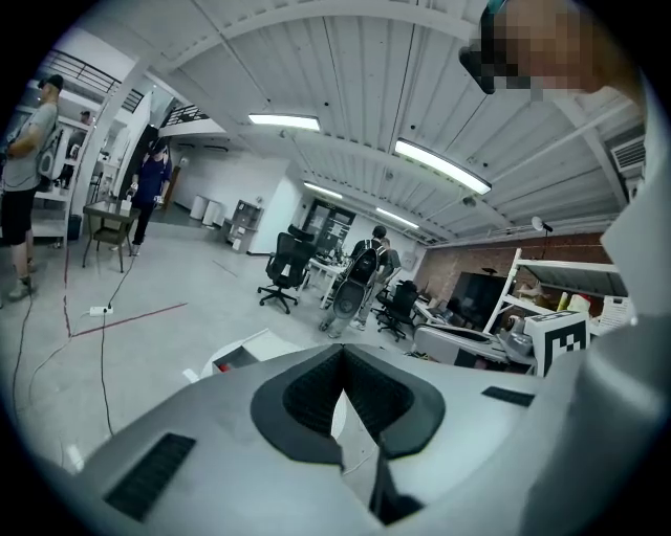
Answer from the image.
[request] Give the range difference of point <448, 178> relative to the box near <233, 358>.
[reply] About 1.51 metres further away.
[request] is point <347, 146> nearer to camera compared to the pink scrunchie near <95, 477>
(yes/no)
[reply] I don't see any pink scrunchie in this image.
[request] Where along the depth axis is point <314, 209>, counting from the camera?
[reply] Estimated at 4.71 metres.
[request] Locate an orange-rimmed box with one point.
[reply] I can't see the orange-rimmed box here.
